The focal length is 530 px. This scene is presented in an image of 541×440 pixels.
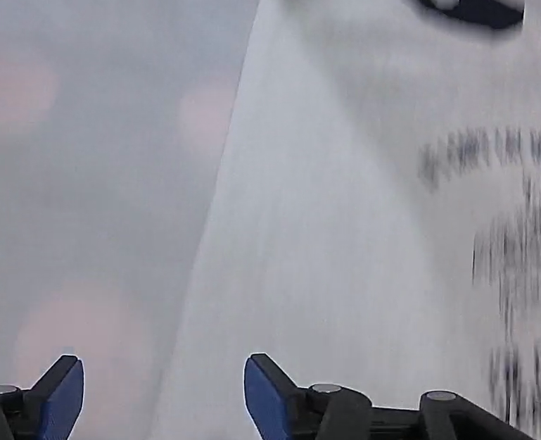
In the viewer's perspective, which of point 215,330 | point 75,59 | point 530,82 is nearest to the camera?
point 215,330

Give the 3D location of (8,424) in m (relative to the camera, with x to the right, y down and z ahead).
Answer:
(-0.045, 0.037, 0.079)

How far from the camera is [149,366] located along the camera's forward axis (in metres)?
0.24

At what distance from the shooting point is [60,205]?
26.8 centimetres

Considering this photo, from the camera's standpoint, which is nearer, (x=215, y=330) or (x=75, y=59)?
(x=215, y=330)

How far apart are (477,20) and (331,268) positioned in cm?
31.3

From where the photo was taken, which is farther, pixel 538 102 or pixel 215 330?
pixel 538 102

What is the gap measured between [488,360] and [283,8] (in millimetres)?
292

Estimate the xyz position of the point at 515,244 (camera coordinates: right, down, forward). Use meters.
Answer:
(0.159, 0.014, 0.308)

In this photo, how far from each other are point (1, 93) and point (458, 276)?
300 millimetres

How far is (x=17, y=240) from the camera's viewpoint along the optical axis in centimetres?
25.2

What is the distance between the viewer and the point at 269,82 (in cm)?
33.7

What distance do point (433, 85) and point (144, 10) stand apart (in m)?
0.22

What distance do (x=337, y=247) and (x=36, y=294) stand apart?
15.7 centimetres

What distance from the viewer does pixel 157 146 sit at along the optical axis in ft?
0.99

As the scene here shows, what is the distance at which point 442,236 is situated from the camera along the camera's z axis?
0.961ft

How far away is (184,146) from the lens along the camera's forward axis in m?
0.30

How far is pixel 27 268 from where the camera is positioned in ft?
0.81

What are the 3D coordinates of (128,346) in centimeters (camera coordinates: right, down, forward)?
(-6.8, 6.1, 24.1)

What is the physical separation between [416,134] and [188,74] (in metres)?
0.15

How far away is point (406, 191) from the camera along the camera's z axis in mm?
301

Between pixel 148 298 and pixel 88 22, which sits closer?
pixel 148 298

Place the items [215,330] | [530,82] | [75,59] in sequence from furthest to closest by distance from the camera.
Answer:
[530,82] → [75,59] → [215,330]
